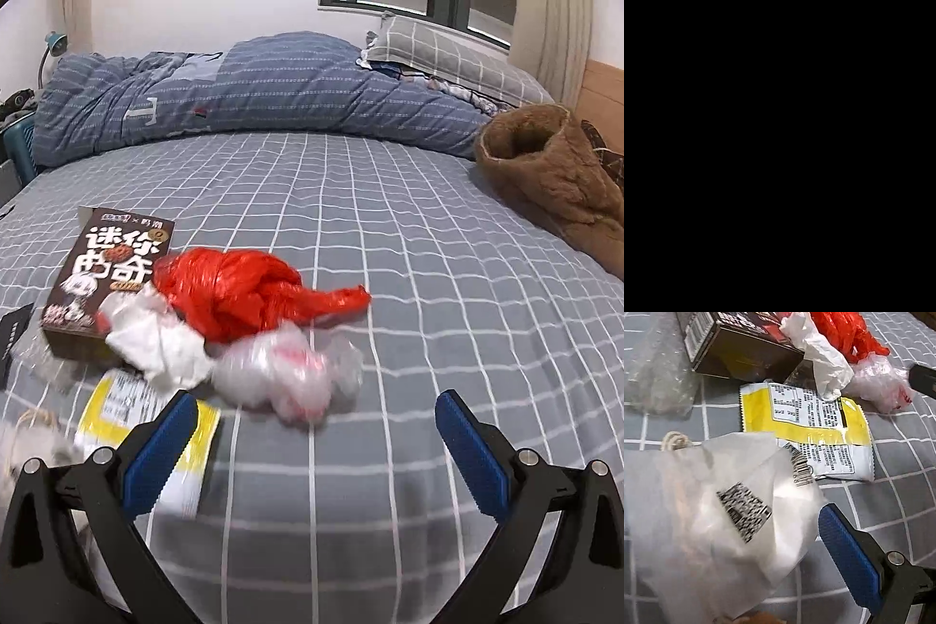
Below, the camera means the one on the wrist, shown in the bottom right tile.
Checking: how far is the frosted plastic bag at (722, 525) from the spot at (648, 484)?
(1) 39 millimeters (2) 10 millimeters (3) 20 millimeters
1
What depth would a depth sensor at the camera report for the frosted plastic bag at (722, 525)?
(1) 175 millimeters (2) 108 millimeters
2
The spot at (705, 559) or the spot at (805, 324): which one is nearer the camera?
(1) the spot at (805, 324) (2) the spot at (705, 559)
2
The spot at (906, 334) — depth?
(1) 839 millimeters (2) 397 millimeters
2
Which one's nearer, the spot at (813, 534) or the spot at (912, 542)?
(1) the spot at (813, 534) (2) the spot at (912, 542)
1
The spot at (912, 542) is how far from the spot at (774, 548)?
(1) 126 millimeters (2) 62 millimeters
1
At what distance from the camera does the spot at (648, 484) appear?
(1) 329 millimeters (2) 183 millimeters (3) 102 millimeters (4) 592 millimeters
3
